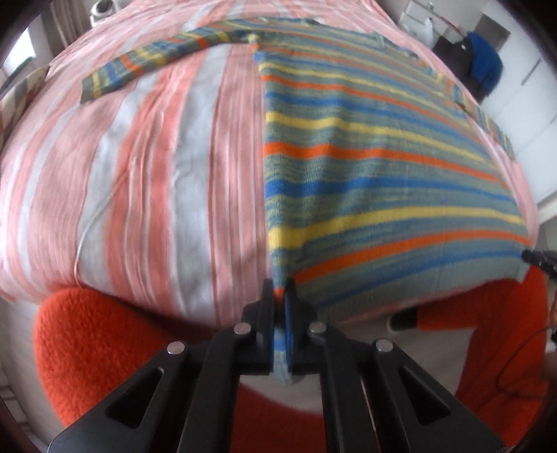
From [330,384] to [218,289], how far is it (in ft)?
0.324

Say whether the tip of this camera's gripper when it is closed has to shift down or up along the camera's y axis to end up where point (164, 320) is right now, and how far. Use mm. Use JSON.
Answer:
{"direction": "down", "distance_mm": 35}

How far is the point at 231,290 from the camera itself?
0.134 metres

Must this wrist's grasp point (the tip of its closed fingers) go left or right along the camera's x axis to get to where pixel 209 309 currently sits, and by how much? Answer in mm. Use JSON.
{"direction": "left", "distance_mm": 46}

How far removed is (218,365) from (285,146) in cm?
14.7

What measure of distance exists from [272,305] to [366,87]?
24.6 cm

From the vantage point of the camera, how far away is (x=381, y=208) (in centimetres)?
15.6

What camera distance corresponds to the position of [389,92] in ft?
0.645

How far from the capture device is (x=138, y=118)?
0.166 m

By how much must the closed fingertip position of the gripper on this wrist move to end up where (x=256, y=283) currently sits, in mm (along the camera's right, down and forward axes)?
(-13, 0, 7)

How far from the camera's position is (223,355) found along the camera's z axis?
0.063 meters

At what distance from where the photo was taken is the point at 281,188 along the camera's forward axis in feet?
0.468

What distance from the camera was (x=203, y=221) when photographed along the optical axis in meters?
0.137

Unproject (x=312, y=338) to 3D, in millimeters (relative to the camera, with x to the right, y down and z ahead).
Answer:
(14, 42, 76)

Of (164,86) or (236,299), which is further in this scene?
(164,86)

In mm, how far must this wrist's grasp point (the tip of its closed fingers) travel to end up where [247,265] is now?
23

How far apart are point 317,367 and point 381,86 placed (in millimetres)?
288

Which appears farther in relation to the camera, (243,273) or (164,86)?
(164,86)

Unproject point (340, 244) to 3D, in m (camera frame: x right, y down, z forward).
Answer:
(0.045, 0.010, 0.147)

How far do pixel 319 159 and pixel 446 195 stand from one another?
14.3 centimetres

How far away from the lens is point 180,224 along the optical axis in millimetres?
136

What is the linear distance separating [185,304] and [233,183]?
0.296ft

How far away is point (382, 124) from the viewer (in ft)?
0.578

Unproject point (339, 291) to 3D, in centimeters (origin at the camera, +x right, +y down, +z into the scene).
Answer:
(4.4, 4.3, 14.3)
